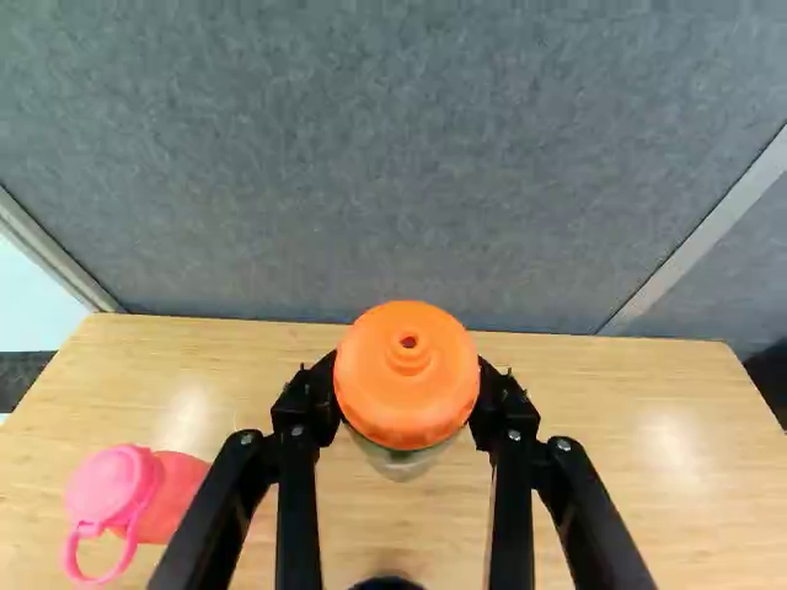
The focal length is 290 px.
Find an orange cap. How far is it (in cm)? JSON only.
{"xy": [406, 368], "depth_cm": 12.0}
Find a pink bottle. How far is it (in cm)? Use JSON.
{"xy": [129, 491], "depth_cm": 18.3}
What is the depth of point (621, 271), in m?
0.400
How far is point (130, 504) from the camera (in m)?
0.183
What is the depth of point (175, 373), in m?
0.412
